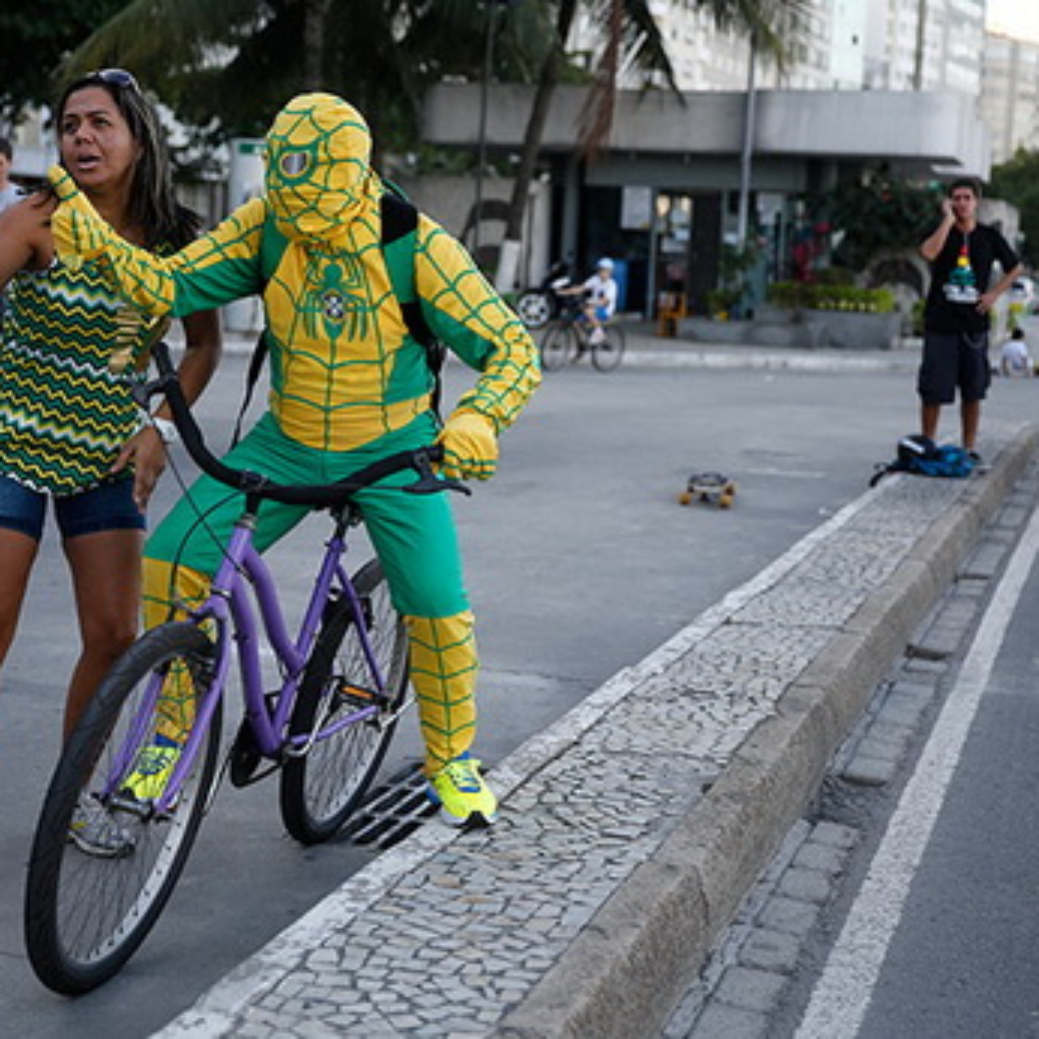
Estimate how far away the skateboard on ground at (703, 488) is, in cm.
1137.5
